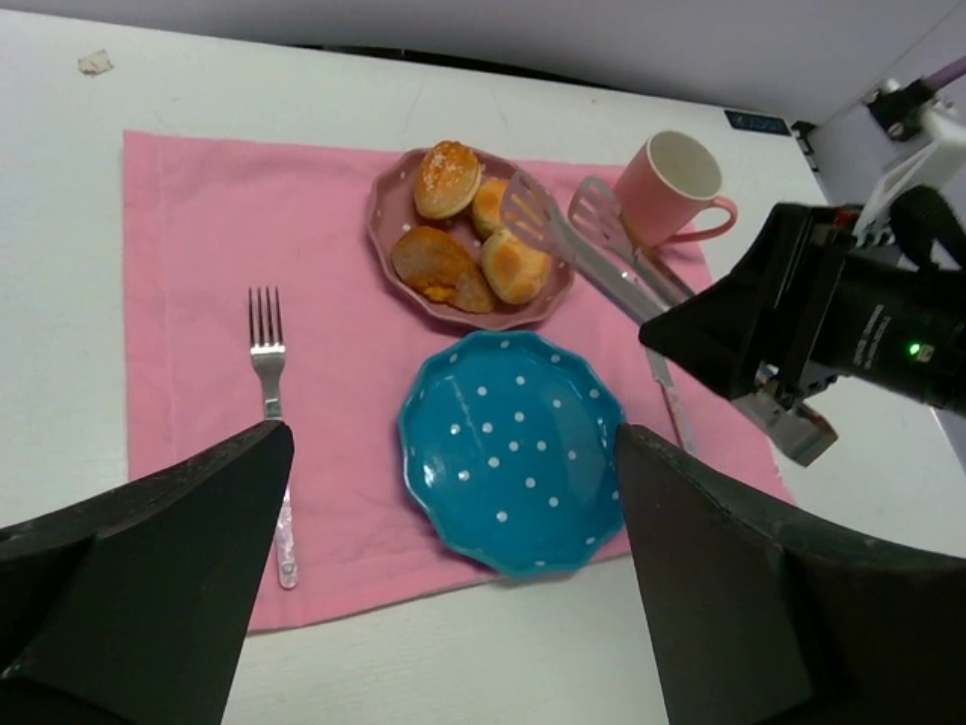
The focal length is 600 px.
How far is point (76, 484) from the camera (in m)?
0.372
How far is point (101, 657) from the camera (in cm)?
7.5
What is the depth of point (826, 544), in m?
0.074
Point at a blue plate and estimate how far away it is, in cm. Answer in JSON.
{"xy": [513, 455], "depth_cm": 46.8}
